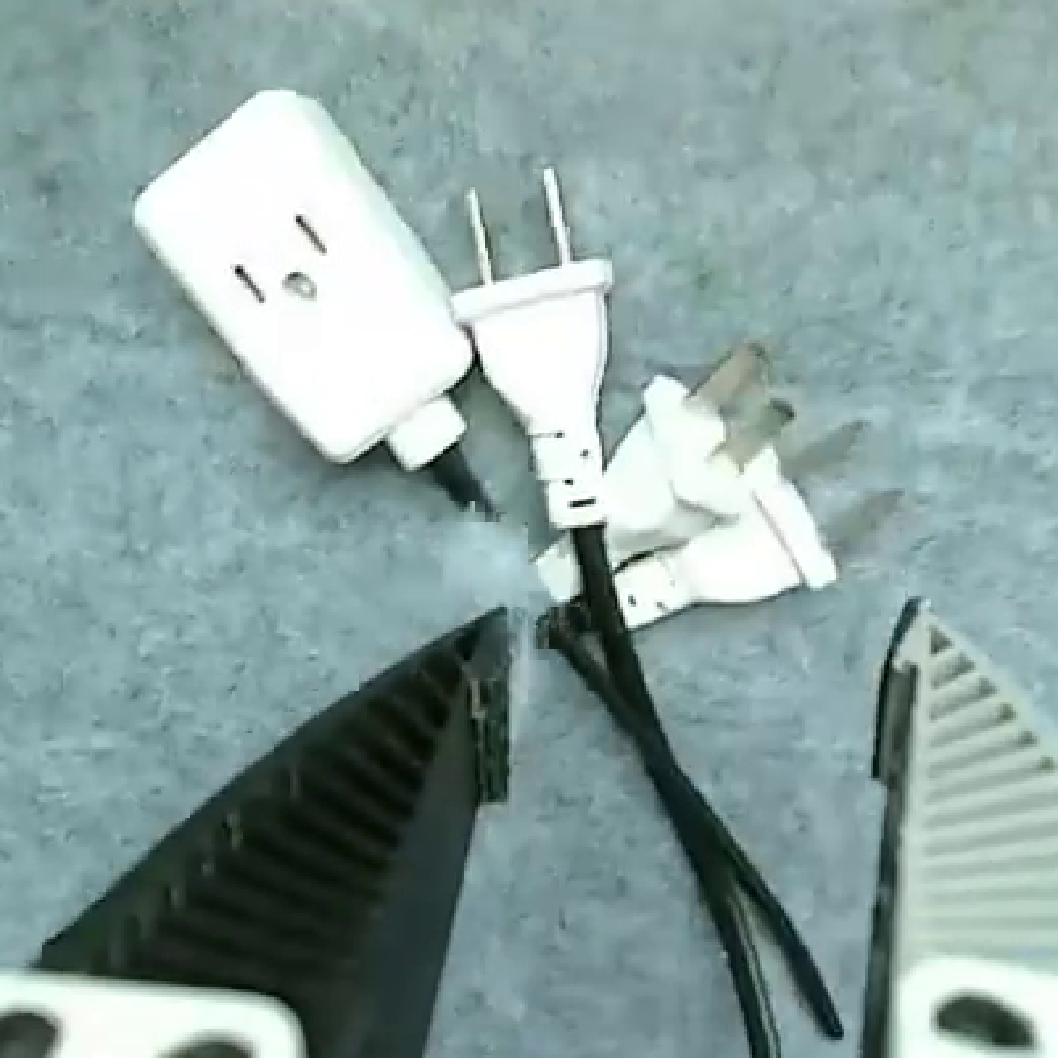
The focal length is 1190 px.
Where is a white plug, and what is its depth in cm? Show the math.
Position in the image: (273, 228)
Opposite edges: (205, 137), (447, 447)
Size in the image = √((447 − 205)² + (447 − 137)²) = 393 px
Real size ≈ 5.7 cm
Depth = focal length × real size ÷ size in the image = 1190 × 5.7 ÷ 393 = 17.3 cm
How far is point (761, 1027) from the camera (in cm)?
22.0
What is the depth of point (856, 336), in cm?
18.6
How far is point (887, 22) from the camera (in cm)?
17.3
